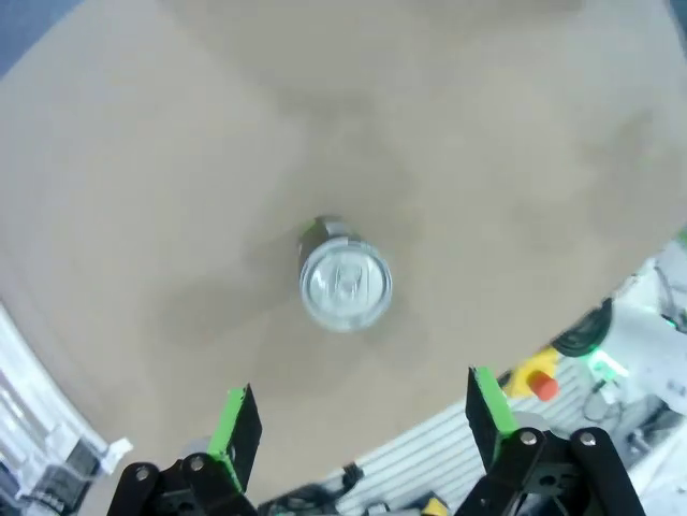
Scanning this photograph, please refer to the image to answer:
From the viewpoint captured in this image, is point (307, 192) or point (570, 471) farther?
point (307, 192)

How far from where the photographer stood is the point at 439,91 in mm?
333

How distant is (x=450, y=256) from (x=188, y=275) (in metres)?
0.258

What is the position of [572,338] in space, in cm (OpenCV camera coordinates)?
(37.3, 10.1, 57.7)

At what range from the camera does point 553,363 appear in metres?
0.541

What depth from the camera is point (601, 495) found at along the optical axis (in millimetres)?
74

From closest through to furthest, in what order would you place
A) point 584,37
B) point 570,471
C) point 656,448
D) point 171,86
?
1. point 570,471
2. point 171,86
3. point 584,37
4. point 656,448

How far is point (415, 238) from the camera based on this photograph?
37.1 cm

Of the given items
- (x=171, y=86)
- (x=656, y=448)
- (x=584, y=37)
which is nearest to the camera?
(x=171, y=86)

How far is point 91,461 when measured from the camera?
13.75 inches

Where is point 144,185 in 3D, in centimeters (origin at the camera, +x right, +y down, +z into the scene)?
(-19.1, -8.6, 31.7)

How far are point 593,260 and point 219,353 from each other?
1.451 ft

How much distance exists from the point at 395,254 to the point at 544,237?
0.174 metres

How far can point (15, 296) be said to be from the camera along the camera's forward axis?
0.317 m

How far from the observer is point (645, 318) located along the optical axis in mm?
543

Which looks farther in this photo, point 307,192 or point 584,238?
point 584,238

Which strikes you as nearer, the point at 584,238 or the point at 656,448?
the point at 584,238

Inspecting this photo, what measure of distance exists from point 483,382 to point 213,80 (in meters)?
0.323

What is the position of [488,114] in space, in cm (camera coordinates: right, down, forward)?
(13.6, -16.2, 34.6)

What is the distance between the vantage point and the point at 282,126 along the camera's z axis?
12.73 inches

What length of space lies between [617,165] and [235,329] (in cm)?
47.9

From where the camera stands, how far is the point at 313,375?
0.396 m

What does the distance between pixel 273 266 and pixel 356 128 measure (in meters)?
0.148
